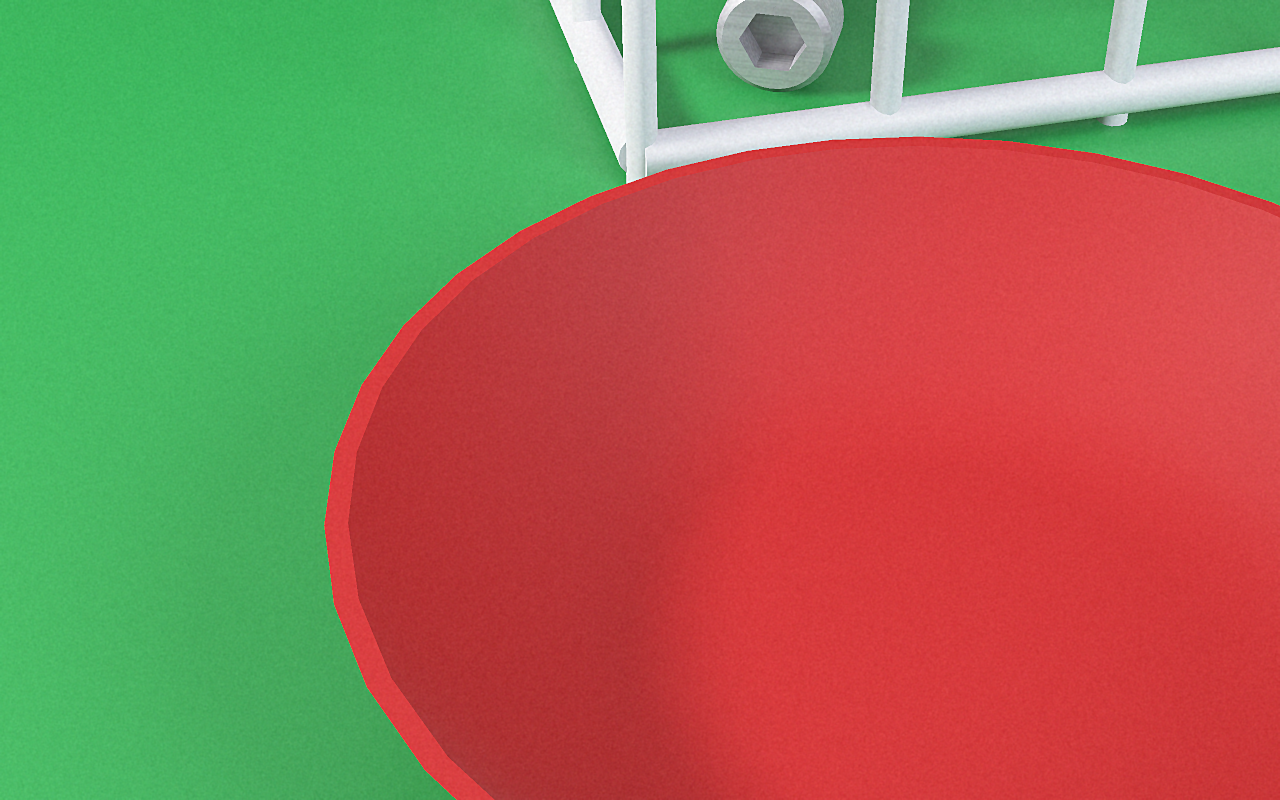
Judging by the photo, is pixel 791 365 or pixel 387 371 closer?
pixel 387 371

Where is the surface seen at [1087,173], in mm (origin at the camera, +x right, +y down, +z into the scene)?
(73, -37, 296)

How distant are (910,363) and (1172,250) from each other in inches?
1.77

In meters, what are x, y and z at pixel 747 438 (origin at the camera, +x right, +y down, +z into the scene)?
(0.017, 0.006, 0.289)

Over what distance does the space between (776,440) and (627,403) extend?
0.082 ft

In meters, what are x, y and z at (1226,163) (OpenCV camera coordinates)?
(0.117, -0.047, 0.363)

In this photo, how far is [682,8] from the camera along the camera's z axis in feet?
1.379

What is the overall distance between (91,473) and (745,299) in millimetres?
109

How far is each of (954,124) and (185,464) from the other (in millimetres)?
166

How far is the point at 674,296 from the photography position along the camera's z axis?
0.963 feet

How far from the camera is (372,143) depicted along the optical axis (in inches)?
14.76

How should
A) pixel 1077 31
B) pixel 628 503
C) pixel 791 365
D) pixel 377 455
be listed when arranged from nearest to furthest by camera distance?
pixel 377 455, pixel 628 503, pixel 791 365, pixel 1077 31

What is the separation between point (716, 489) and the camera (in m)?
0.283

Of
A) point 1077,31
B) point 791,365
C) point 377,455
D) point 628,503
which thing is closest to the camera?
point 377,455

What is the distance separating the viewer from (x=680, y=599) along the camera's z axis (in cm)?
26.4

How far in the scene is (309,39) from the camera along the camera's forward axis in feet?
1.350

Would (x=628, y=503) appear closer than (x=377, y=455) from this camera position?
No

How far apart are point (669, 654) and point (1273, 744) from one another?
0.267 feet

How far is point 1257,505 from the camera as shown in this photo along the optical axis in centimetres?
27.1

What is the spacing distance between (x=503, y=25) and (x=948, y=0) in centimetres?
10.3

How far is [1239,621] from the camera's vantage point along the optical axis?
0.848 ft

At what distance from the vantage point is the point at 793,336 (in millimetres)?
298
